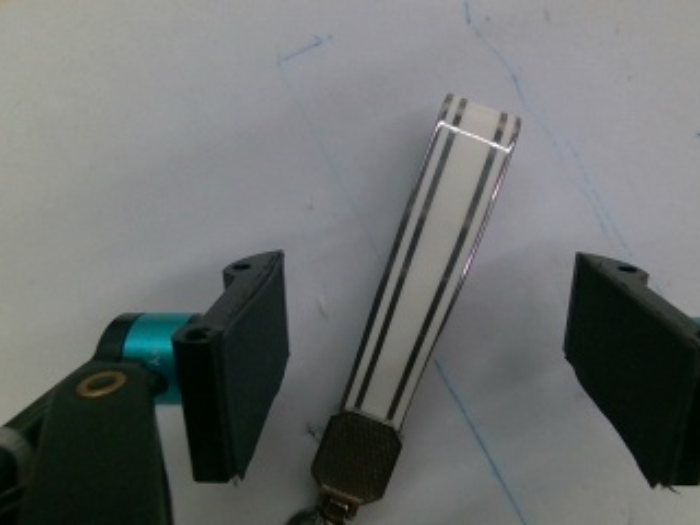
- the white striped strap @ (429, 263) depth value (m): 0.103
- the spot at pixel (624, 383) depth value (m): 0.075
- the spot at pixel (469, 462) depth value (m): 0.108
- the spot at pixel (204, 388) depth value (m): 0.067
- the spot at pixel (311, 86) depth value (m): 0.125
